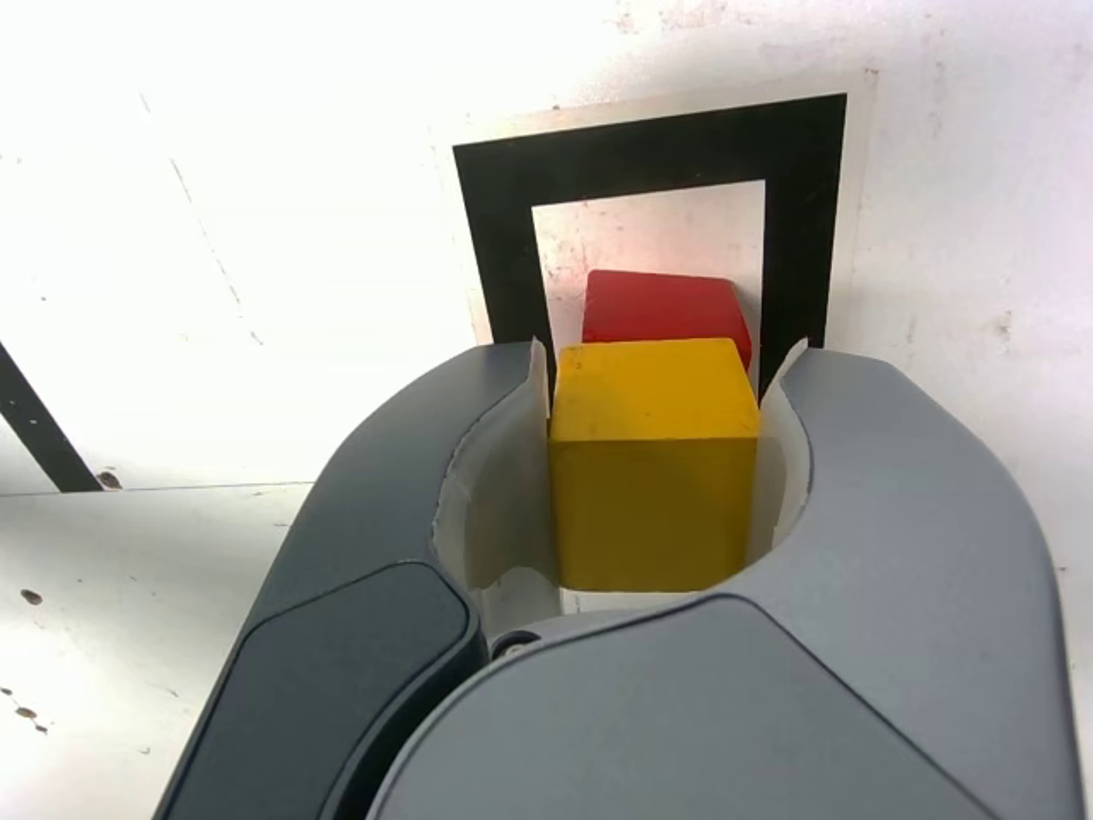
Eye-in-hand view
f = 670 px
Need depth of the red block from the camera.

17.5 cm.

